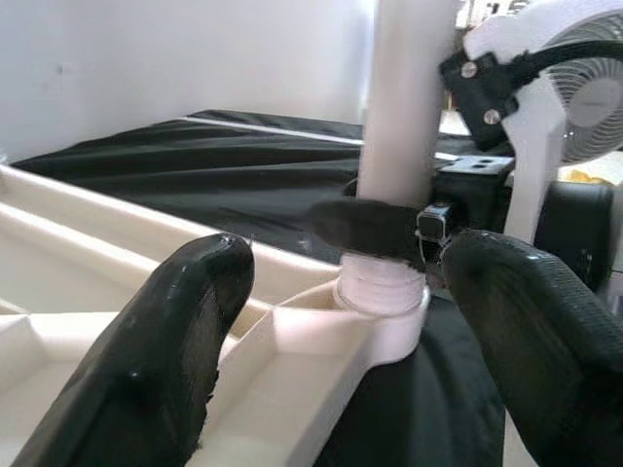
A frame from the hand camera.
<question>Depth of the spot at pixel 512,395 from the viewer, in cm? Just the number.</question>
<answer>7.1</answer>
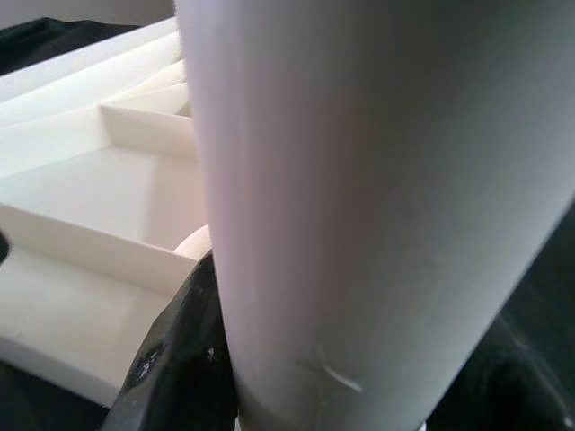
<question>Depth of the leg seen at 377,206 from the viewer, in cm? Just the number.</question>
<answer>4.7</answer>
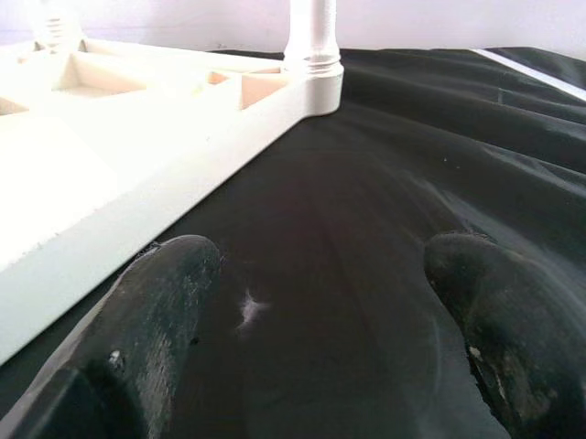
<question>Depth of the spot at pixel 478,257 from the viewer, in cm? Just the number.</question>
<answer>7.9</answer>
